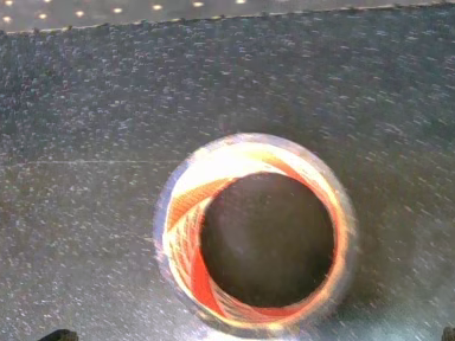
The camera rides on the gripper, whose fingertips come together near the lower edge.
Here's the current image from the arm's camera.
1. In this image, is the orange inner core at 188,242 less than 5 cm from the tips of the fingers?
No
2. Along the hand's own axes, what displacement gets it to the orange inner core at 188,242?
3.9 cm to the left, 3.3 cm down and 9.7 cm forward
